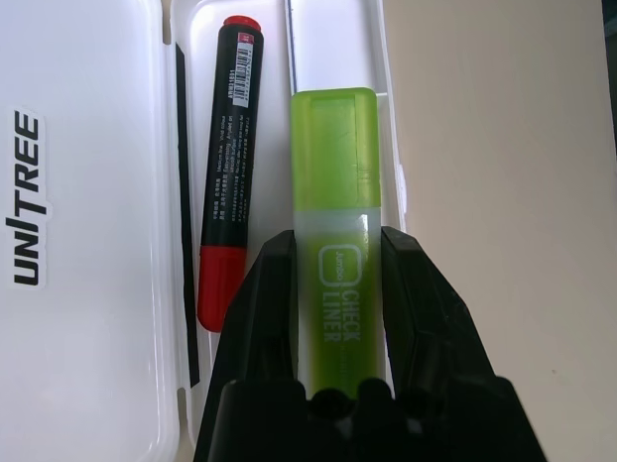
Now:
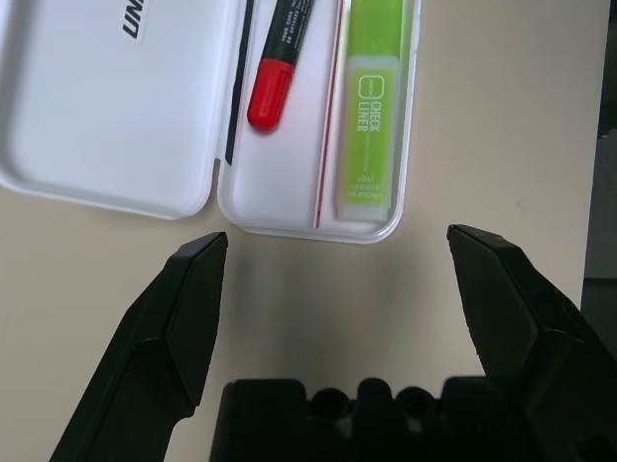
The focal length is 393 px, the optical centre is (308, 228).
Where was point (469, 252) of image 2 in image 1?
on the gripper
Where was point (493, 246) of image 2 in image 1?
on the gripper
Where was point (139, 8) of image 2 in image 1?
[33, 241]
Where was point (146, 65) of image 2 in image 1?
[59, 314]
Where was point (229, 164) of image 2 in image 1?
[197, 383]
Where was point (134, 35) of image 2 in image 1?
[33, 281]
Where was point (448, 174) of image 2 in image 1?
hidden
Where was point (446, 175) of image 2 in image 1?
hidden
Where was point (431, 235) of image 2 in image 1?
hidden
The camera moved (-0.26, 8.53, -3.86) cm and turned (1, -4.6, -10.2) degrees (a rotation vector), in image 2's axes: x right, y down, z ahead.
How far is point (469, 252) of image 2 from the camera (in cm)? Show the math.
In image 1: it moves with the camera, so can't triangulate
Depth by eye: about 11.2 cm
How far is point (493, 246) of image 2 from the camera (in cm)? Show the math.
In image 1: it moves with the camera, so can't triangulate
Depth by eye: about 10.1 cm
